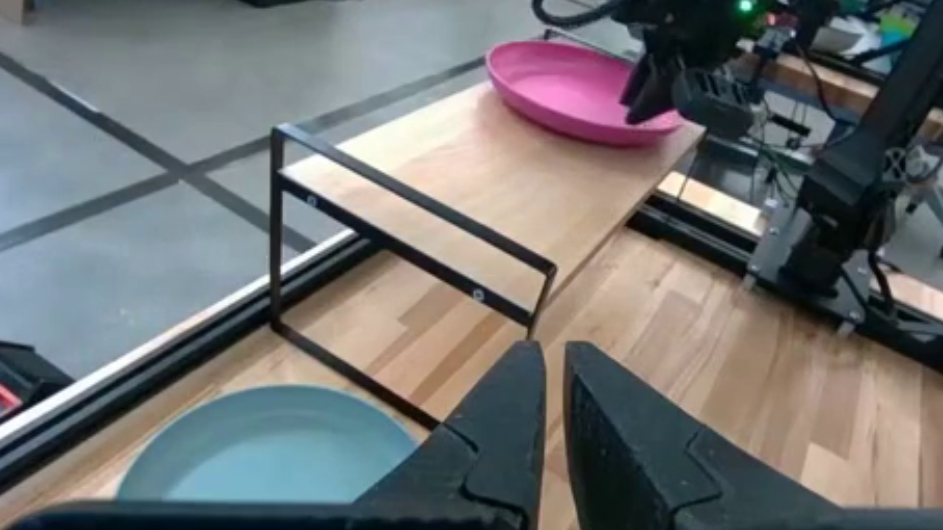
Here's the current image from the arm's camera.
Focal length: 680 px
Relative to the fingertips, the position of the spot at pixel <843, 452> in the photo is lower.
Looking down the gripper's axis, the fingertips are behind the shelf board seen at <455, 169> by 0.39 m.
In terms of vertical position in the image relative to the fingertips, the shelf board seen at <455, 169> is further up.
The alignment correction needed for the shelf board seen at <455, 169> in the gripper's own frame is 0.04 m to the left and 0.05 m down.
